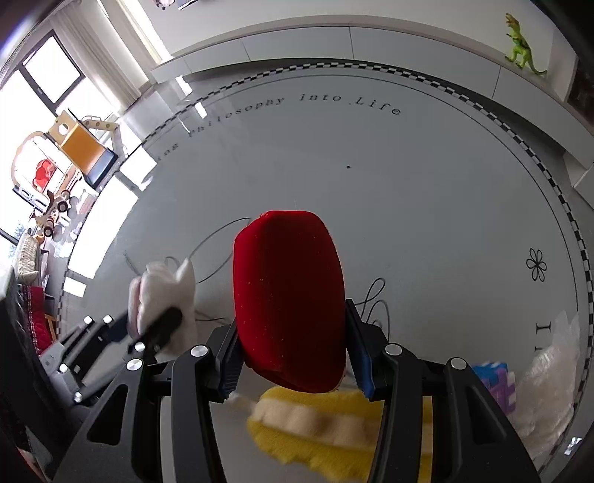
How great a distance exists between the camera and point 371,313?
0.142m

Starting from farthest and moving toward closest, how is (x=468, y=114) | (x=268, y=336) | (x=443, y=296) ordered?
(x=468, y=114) → (x=443, y=296) → (x=268, y=336)

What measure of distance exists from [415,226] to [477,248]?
58 mm

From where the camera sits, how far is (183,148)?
26.9 cm

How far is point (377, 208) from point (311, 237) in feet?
0.336

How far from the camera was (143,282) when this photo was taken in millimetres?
132

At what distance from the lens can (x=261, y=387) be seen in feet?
0.441

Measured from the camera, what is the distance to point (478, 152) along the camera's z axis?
0.556ft

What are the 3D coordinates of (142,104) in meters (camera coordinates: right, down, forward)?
(-1.931, -1.809, 1.886)

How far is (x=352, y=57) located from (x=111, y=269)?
1180 mm

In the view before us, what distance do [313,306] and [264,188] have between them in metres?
0.144

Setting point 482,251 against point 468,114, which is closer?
point 482,251

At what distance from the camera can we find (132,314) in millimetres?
132

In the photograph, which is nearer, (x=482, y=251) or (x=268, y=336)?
(x=268, y=336)

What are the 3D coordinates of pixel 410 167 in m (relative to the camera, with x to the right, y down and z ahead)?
(0.101, -0.075, 0.179)

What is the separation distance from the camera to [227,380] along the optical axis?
0.221 ft

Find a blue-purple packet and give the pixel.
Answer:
(498, 383)

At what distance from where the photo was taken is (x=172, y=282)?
0.146 meters
